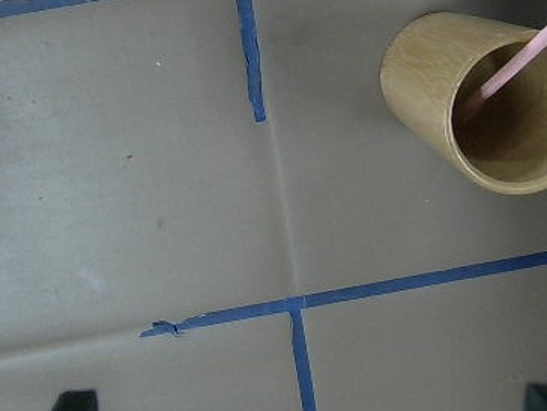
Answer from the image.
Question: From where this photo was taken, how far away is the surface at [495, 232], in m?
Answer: approx. 0.500 meters

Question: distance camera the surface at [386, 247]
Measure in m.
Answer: approx. 0.498 meters

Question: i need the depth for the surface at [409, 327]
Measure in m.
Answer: approx. 0.522 meters

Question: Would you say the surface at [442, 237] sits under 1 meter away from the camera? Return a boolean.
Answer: true

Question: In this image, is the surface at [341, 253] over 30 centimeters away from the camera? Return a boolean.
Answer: true

